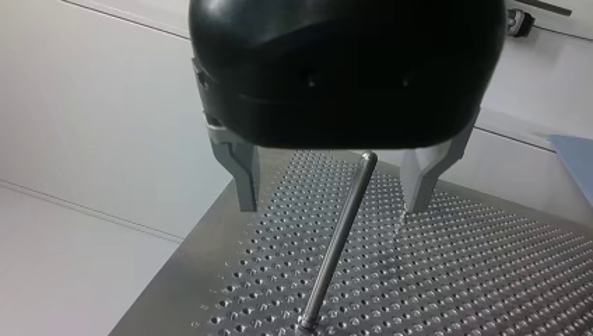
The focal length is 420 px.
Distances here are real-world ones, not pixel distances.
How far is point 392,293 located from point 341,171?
28.8 cm

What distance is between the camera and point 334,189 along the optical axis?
0.613m

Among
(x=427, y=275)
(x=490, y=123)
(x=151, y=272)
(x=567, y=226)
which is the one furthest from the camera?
(x=151, y=272)

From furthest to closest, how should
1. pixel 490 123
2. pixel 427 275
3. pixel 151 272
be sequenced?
pixel 151 272, pixel 490 123, pixel 427 275

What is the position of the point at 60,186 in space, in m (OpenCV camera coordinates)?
(-0.820, 0.019, 1.455)

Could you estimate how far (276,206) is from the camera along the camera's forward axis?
51.9 centimetres

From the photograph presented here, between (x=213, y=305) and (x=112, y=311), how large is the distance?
37.31 inches

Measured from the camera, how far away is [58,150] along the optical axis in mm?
1403

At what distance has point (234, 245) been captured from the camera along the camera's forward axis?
423 millimetres

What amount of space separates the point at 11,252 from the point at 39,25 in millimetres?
668

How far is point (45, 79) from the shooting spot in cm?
131.3

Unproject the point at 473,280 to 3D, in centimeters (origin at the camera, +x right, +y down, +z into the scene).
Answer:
(19.7, 11.4, 48.9)

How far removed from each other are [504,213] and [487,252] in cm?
18.5

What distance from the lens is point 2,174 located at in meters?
1.474

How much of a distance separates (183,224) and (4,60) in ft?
2.448

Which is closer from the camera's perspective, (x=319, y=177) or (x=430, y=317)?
(x=430, y=317)

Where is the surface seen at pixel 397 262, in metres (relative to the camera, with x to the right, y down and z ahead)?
(0.109, 0.091, 0.479)

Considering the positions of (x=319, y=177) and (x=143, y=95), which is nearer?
(x=319, y=177)

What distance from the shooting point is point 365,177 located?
29.1 centimetres

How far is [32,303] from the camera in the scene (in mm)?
1095

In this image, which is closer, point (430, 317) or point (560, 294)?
point (430, 317)

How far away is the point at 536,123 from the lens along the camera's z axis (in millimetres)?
1379

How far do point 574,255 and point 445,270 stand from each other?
0.936 feet
